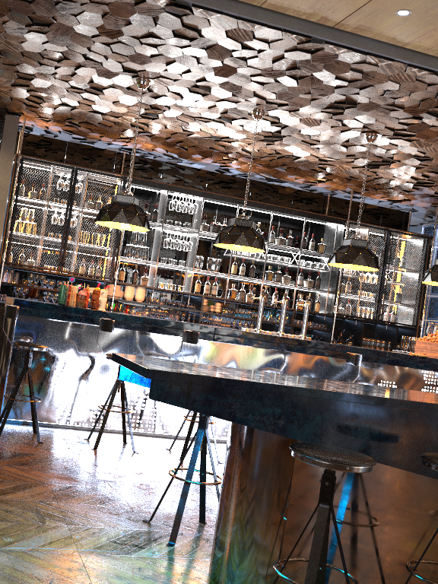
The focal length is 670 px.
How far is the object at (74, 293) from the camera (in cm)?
687.2
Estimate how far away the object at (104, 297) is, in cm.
673.5
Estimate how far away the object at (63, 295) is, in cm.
661.6
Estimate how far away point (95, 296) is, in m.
6.804
